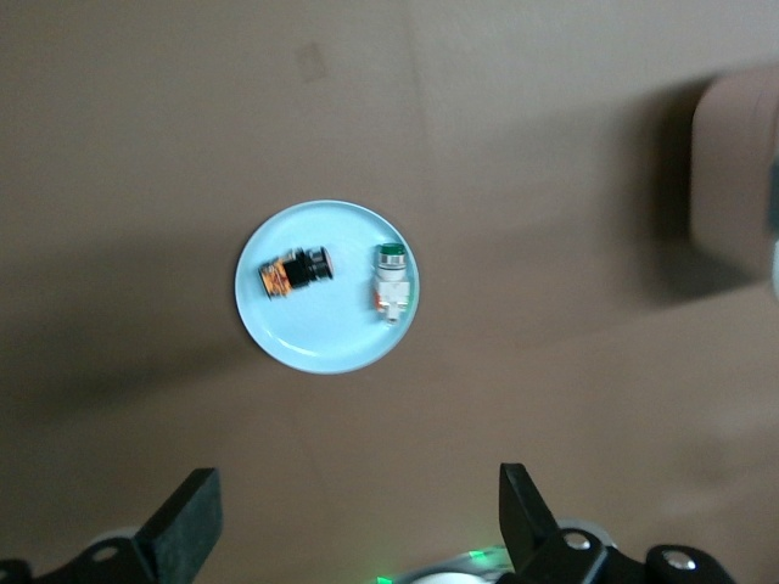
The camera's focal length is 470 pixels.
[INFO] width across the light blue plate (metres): 0.188
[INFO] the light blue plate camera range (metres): 0.516
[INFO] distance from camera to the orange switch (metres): 0.467
